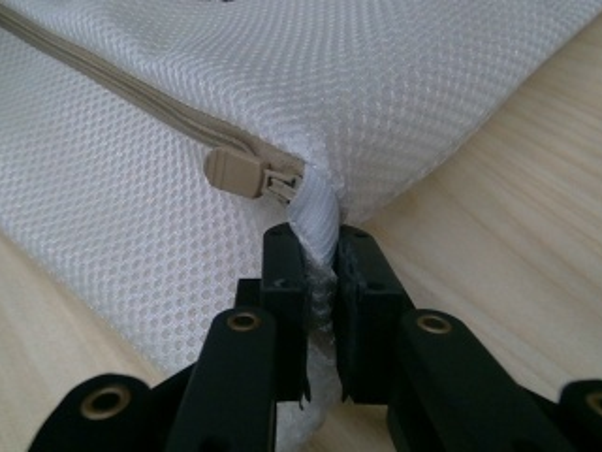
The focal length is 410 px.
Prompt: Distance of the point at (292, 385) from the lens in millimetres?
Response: Approximately 75 mm.

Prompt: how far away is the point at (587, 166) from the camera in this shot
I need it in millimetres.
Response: Around 151 mm.

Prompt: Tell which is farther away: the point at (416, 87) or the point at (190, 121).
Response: The point at (190, 121) sits farther back.

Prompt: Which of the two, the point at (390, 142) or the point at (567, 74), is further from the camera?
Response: The point at (567, 74) is more distant.

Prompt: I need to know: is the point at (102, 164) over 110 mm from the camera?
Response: Yes.

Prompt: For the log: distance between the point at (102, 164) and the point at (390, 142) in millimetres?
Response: About 114 mm, straight-line.

